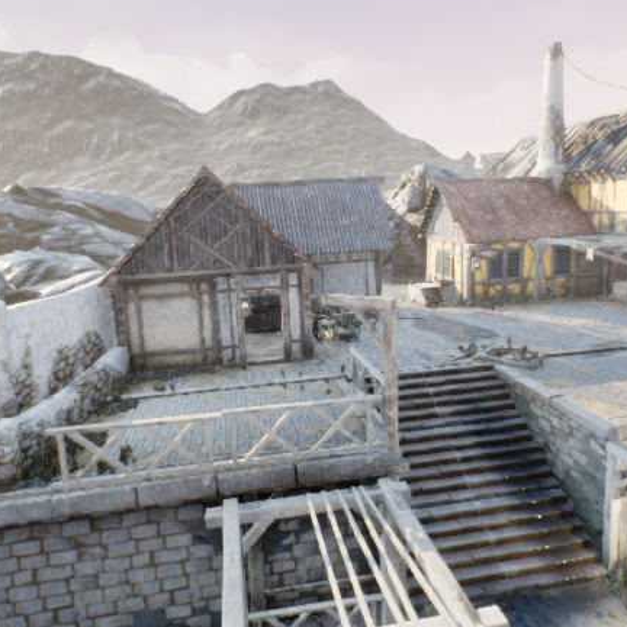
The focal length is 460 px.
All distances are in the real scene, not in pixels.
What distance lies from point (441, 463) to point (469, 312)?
10.0 m

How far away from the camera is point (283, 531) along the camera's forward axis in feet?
29.9

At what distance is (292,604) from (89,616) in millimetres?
3651

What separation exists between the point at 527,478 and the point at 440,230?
1437 centimetres

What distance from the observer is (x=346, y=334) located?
16.5m

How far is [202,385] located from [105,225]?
2191cm

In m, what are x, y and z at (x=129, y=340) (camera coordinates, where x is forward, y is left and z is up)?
(13.79, 5.51, -0.77)

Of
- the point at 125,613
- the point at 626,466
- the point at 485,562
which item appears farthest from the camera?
the point at 485,562

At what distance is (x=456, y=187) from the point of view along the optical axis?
22.4m

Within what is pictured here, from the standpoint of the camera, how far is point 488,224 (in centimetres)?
2163

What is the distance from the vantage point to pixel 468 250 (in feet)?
68.4

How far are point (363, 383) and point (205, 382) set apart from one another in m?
4.78

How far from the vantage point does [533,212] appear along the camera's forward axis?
884 inches

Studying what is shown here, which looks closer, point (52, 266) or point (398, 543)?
point (398, 543)

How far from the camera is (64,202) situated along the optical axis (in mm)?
29524

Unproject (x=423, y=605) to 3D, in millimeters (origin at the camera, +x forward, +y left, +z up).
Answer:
(9778, -2147, -5745)

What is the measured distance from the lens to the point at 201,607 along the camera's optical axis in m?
8.90

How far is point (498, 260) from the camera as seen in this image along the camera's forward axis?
71.2ft

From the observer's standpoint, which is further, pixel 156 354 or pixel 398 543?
pixel 156 354

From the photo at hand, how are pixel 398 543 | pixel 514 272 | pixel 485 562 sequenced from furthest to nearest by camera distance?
pixel 514 272
pixel 485 562
pixel 398 543

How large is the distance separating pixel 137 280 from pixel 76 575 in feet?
24.8

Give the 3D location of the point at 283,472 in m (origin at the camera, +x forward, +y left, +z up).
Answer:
(8.83, 0.57, -2.91)
